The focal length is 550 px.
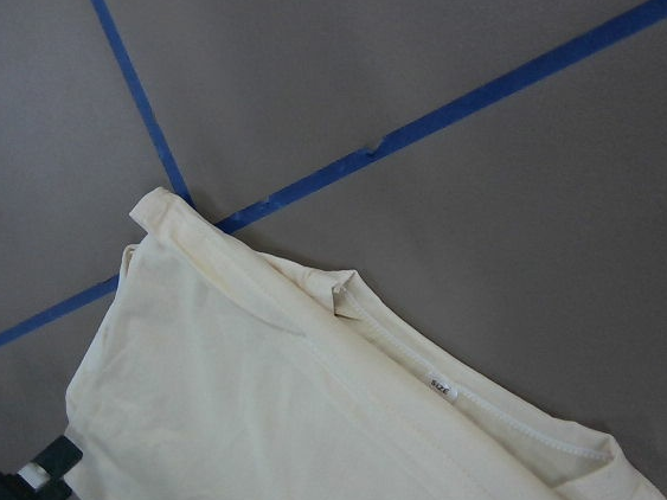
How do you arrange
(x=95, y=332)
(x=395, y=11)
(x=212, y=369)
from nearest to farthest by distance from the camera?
(x=395, y=11)
(x=212, y=369)
(x=95, y=332)

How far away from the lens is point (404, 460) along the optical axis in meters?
0.310

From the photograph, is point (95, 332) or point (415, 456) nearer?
point (415, 456)

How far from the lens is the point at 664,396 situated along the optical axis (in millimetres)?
256

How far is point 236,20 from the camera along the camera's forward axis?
311 mm

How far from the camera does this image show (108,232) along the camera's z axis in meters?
0.380

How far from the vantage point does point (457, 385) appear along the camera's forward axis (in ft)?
0.954

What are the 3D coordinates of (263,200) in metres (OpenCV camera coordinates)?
(-0.041, -0.029, 0.322)

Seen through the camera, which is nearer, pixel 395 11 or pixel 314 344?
pixel 395 11

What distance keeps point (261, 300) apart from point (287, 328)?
2.3 centimetres

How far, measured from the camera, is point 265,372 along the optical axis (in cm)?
34.1

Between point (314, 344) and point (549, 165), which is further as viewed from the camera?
point (314, 344)

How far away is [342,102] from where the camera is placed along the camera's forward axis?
289 millimetres

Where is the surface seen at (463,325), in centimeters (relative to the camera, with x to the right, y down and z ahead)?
(6.7, 3.9, 28.4)

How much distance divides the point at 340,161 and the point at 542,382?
15.3cm

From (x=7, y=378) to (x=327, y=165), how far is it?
0.346 m

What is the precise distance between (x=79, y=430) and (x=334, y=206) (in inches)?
11.16

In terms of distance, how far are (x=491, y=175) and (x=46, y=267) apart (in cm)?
33.1

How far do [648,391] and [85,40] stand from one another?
1.277 feet

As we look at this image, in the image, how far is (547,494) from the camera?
280mm

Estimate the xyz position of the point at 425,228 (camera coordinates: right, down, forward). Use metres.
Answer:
(0.048, -0.011, 0.282)

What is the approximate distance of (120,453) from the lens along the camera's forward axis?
16.12 inches

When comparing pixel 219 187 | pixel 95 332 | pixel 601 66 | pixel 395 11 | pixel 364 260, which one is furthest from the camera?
pixel 95 332
